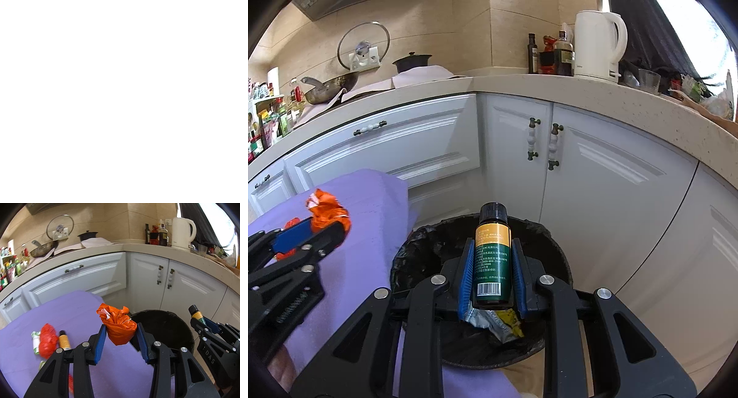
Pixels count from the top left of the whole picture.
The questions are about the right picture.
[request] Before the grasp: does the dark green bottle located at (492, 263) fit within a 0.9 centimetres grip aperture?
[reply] no
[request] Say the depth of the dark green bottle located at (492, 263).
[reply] around 9.8 centimetres
